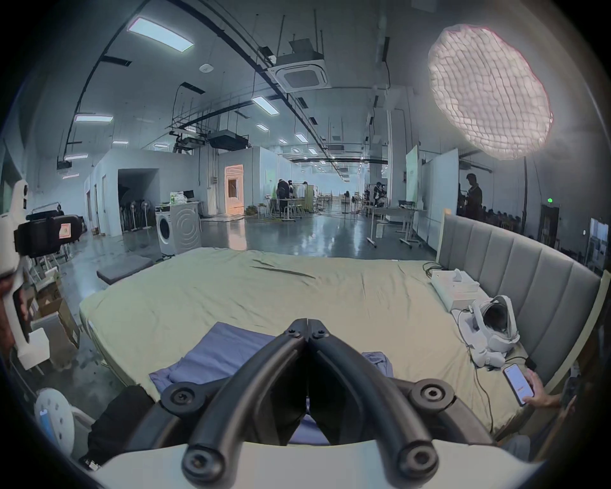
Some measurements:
[request] distance pixel (364, 104) and pixel (171, 137)
Use metres.
[reply] 7.52m
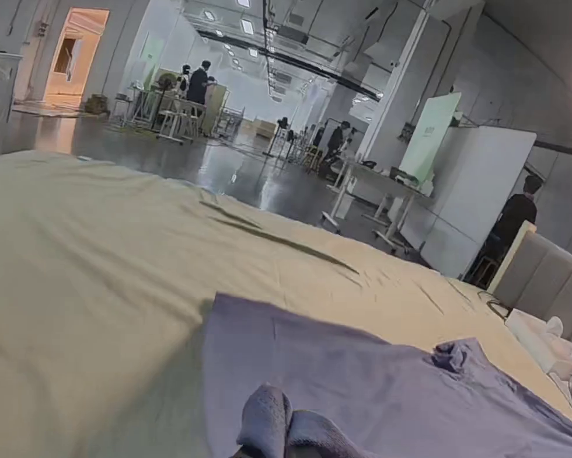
[request] distance pixel (148, 255) and pixel (177, 193)
Use metres.
[reply] 0.43m
